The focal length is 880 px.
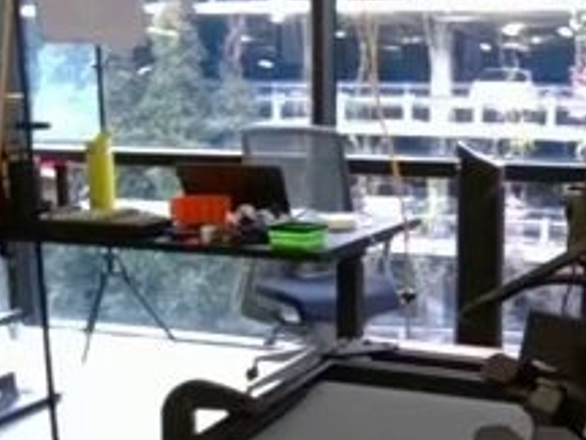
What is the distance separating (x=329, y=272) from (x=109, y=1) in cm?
110.0

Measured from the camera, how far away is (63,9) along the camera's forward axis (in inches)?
113.29

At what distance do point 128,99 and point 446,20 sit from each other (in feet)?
4.23

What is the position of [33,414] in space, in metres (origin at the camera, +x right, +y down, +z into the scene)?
(-0.879, 0.672, 3.111)

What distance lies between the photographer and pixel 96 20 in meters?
2.94

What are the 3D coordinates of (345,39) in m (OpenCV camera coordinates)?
(0.204, -0.650, 3.306)

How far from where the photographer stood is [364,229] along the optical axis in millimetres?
2462

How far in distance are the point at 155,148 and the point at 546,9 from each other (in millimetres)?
1581

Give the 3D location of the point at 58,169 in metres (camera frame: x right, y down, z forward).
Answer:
(-0.645, -0.131, 2.617)

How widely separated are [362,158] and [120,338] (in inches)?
50.28

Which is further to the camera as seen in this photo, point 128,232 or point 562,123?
point 562,123

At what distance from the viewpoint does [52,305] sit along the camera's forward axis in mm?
3827

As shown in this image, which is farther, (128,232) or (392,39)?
(392,39)

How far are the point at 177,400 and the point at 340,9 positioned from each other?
2.77 m

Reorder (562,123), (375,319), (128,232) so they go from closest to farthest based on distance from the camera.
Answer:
1. (128,232)
2. (375,319)
3. (562,123)

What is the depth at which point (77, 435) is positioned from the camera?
2906mm

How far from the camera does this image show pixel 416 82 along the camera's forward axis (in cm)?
321.4

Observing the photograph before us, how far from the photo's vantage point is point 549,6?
3018 mm

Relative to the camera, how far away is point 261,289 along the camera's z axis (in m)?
3.16

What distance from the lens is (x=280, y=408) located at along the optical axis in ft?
2.39

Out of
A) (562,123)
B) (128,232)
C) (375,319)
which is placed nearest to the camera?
(128,232)

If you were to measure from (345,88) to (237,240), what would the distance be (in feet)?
3.96

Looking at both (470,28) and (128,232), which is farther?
(470,28)
